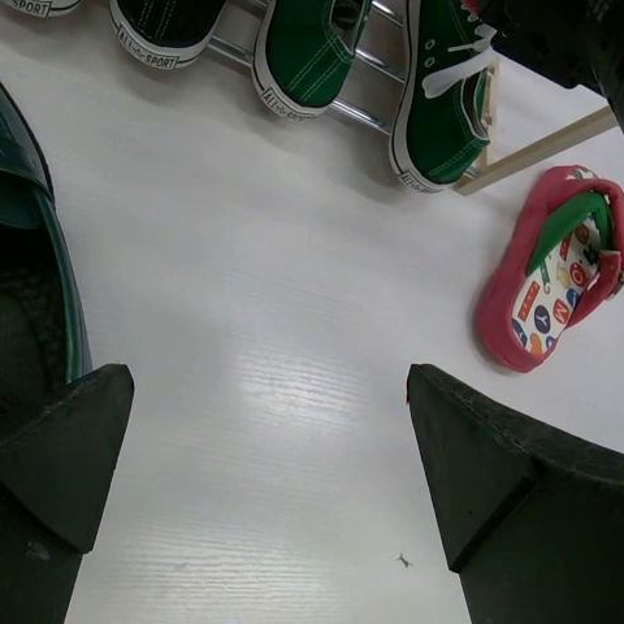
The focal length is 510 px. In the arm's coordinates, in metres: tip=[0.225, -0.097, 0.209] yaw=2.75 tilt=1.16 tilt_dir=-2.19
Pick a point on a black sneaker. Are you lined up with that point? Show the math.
Black sneaker: at (164, 33)
Going straight down, the gripper lands at: (132, 404)
Offset right in the image ≈ -0.008 m (measured in the arm's xy plane; from this camera angle, the point appears right of the landing spot)
Offset up in the image ≈ 0.214 m
Image right, in the arm's axes = (cos(yaw), sin(yaw)) = (cos(2.75), sin(2.75)) = (-0.924, 0.382)
Image up, in the arm's axes = (-sin(yaw), cos(yaw)) = (-0.382, -0.924)
Move = offset right × image right + offset up × image up = -0.008 × (-0.924, 0.382) + 0.214 × (-0.382, -0.924) = (-0.074, -0.201) m
Goal = tip + move = (0.225, -0.097) + (-0.074, -0.201) = (0.151, -0.298) m
Length of the move = √((-0.074)² + (-0.201)²) = 0.214 m
Lined up (within 0.02 m)? 0.214 ≥ 0.02, so no
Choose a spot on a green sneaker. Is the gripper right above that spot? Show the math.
Green sneaker: at (308, 38)
Going straight down, the gripper lands at: (132, 404)
Offset right in the image ≈ 0.077 m
Offset up in the image ≈ 0.228 m
Image right, in the arm's axes = (cos(yaw), sin(yaw)) = (cos(2.75), sin(2.75)) = (-0.924, 0.382)
Image up, in the arm's axes = (-sin(yaw), cos(yaw)) = (-0.382, -0.924)
Move = offset right × image right + offset up × image up = 0.077 × (-0.924, 0.382) + 0.228 × (-0.382, -0.924) = (-0.158, -0.181) m
Goal = tip + move = (0.225, -0.097) + (-0.158, -0.181) = (0.067, -0.278) m
Length of the move = √((-0.158)² + (-0.181)²) = 0.240 m
Lined up (within 0.02 m)? 0.240 ≥ 0.02, so no
